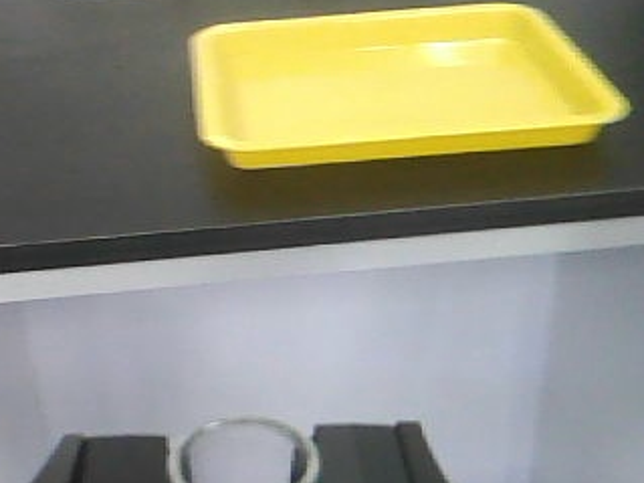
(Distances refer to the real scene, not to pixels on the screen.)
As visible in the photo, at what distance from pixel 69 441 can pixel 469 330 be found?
119.3 centimetres

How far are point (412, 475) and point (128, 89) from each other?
33.17 inches

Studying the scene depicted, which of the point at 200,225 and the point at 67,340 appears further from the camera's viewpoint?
the point at 67,340

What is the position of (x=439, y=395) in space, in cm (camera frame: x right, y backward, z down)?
(15.5, -133.2, 20.4)

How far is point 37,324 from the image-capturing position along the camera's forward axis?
3.834 feet

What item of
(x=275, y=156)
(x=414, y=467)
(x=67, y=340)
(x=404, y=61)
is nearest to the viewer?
(x=414, y=467)

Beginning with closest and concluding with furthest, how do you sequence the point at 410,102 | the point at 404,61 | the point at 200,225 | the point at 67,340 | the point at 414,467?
the point at 414,467 → the point at 200,225 → the point at 410,102 → the point at 404,61 → the point at 67,340

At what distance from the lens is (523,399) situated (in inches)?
53.59

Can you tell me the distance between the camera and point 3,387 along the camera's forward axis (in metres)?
1.016

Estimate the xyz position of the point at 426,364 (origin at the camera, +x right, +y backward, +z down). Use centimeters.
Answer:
(13.6, -130.1, 16.0)

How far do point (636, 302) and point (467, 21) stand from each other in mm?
332

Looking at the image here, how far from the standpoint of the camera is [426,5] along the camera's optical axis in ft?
3.546

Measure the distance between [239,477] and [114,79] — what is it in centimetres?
86.0

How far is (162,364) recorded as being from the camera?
122.9 centimetres

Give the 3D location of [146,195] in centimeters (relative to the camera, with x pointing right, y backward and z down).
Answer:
(-13.5, -75.6, -3.6)

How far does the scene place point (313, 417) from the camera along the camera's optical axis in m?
1.315

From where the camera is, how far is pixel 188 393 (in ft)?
4.133

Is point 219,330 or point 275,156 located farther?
point 219,330

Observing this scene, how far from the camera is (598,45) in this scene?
979mm

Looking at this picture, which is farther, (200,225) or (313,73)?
(313,73)

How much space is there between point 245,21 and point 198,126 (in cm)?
24.1

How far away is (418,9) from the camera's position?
42.11 inches

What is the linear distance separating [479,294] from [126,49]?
539 mm
